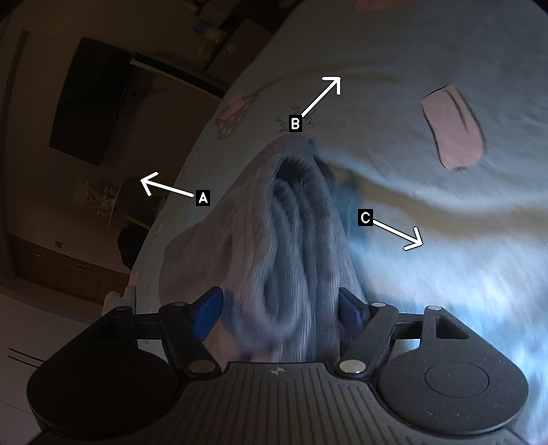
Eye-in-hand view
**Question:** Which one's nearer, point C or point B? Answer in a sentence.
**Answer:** Pretty sure it's point C.

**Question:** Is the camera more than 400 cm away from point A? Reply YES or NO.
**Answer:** NO

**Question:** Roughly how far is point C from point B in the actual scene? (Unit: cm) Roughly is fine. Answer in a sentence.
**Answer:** That's roughly 22 cm.

